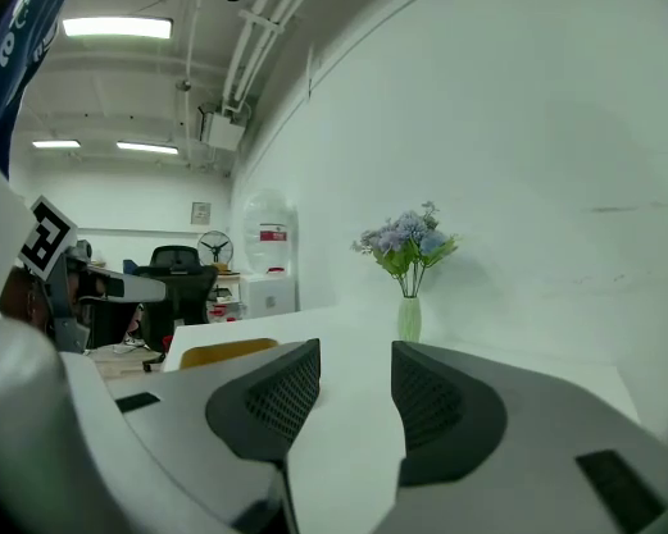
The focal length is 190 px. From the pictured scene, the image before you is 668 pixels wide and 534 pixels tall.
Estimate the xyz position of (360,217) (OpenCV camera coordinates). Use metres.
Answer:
(0.100, -0.188, 0.707)

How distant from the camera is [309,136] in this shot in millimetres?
1062

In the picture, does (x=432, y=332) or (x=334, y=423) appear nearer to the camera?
(x=334, y=423)

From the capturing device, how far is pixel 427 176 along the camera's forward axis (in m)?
0.472

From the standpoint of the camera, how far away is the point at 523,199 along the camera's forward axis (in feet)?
0.930

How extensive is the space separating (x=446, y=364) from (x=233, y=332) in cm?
58.3

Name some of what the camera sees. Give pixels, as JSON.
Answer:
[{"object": "container", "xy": [225, 352]}]

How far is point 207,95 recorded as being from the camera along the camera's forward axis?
1984 millimetres

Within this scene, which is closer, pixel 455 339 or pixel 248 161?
pixel 455 339

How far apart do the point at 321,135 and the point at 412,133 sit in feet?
2.104

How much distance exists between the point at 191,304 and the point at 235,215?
2.970 metres

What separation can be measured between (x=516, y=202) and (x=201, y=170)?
232.47 inches

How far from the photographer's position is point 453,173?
1.344ft

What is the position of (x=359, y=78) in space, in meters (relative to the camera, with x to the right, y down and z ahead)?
(0.103, -0.892, 0.671)

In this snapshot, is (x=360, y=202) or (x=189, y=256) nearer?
(x=360, y=202)

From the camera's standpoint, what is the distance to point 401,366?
98 mm

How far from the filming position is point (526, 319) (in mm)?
295

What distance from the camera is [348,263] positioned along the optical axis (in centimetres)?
78.1
